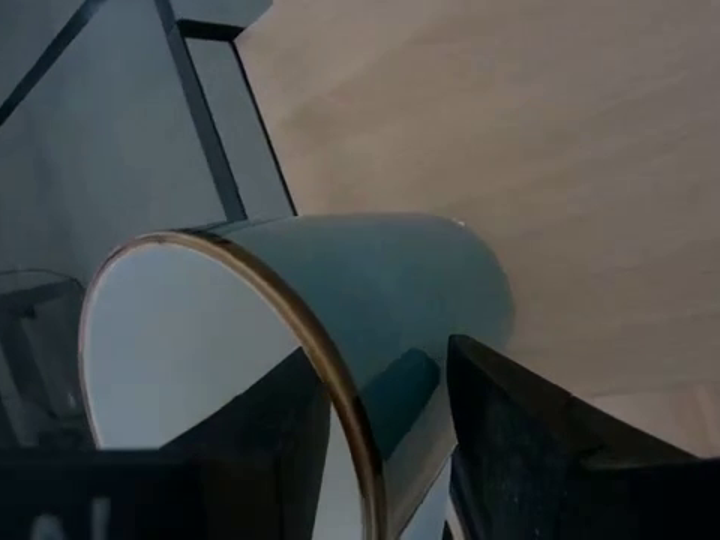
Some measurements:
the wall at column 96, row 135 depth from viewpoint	168.5 centimeters
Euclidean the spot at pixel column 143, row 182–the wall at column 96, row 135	28.2 centimeters
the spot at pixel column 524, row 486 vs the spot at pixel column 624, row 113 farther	The spot at pixel column 624, row 113
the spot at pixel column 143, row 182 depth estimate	160.3 centimeters
